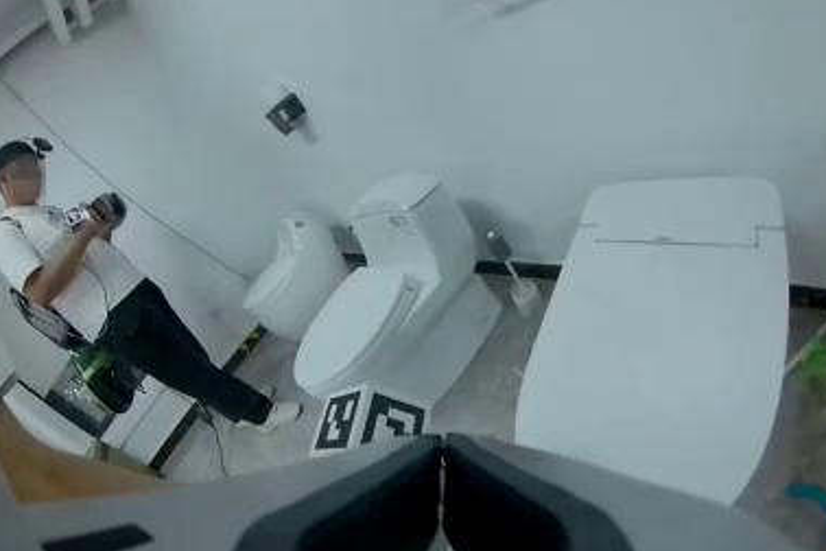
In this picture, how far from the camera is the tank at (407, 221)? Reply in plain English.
The z-distance from the camera to the tank at (407, 221) is 972 mm.
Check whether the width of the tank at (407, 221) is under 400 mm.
Yes.
